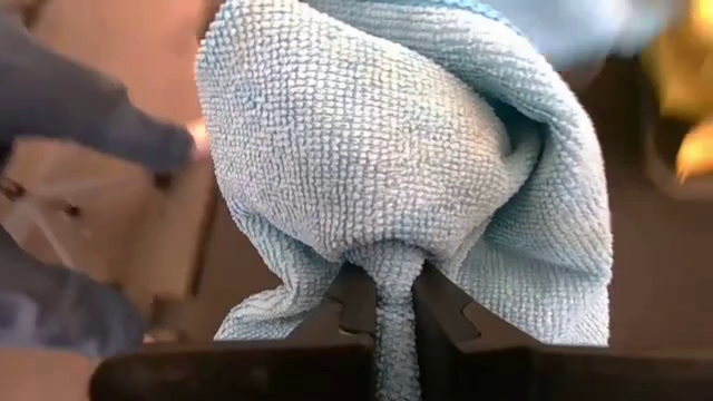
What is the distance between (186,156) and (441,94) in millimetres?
1257

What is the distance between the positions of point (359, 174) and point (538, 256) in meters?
0.06

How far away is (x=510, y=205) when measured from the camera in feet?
0.33

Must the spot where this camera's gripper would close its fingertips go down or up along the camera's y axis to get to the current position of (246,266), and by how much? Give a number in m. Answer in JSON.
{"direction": "down", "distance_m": 0.028}

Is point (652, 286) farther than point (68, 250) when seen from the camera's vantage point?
No

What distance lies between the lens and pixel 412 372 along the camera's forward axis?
0.08 metres

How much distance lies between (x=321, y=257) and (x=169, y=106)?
1.44 m

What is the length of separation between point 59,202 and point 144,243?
0.34 m

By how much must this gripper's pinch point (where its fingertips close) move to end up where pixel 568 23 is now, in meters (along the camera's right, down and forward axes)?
(0.082, -0.097, 0.047)

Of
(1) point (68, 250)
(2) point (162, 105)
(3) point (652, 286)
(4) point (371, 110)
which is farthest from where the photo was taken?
(2) point (162, 105)

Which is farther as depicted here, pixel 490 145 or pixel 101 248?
pixel 101 248

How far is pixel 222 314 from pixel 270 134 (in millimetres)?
212

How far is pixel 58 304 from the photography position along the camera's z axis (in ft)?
2.56

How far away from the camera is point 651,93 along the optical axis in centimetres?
24.4

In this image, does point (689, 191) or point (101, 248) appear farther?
point (101, 248)

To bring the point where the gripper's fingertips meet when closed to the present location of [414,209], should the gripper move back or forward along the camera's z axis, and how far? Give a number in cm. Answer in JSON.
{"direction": "back", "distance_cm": 2.8}

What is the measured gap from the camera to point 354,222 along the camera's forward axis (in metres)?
0.08

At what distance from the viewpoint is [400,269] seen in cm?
8.4

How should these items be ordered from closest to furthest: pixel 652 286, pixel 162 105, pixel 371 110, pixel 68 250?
pixel 371 110
pixel 652 286
pixel 68 250
pixel 162 105

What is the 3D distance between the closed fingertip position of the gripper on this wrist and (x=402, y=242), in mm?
26

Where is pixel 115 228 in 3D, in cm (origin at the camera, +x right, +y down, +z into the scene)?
(-82.8, 8.7, 122.1)

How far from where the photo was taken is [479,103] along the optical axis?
89 millimetres

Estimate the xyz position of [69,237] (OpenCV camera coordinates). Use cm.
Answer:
(-97.4, 11.6, 120.6)

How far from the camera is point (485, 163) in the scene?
0.280 feet

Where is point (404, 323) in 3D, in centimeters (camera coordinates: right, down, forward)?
(1.1, 2.7, 8.2)

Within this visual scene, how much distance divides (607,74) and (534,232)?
9.73 inches

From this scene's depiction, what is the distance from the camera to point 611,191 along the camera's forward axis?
0.802 feet
